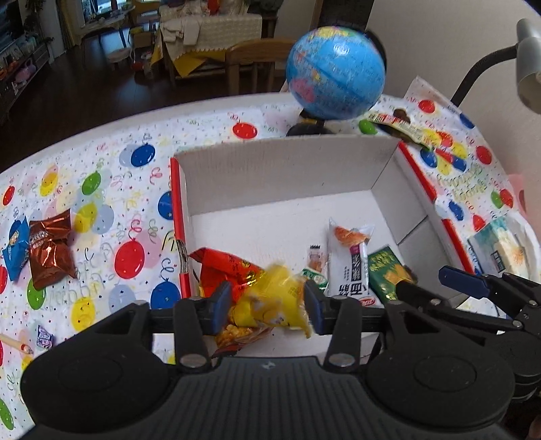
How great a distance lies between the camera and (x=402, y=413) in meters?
0.04

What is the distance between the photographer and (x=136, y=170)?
347mm

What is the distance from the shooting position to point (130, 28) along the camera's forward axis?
2351 mm

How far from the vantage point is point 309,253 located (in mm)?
308

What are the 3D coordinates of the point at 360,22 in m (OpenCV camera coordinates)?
(1.179, -2.581, 2.282)

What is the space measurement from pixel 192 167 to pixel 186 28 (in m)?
1.62

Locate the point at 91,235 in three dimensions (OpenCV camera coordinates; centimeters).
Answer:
(-24.2, 1.3, 28.7)

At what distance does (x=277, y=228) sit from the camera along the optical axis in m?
0.32

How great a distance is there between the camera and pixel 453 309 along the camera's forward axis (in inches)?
4.67

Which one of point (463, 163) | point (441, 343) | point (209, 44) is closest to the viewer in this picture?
point (441, 343)

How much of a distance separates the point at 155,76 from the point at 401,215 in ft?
7.31

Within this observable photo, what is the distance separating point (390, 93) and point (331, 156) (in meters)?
0.79

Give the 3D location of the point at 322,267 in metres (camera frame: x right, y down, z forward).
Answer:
(0.064, 0.050, 0.289)

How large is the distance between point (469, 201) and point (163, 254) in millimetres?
547

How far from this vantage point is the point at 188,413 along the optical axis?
0.04 metres

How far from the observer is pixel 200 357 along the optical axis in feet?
0.20

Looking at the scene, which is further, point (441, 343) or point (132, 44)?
point (132, 44)

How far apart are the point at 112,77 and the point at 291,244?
2593 mm

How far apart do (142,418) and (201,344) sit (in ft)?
0.11

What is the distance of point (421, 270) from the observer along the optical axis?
28.1cm

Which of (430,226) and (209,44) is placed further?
(209,44)

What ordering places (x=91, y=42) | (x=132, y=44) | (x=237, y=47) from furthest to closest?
(x=91, y=42) → (x=132, y=44) → (x=237, y=47)

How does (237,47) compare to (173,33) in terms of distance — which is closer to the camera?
(237,47)
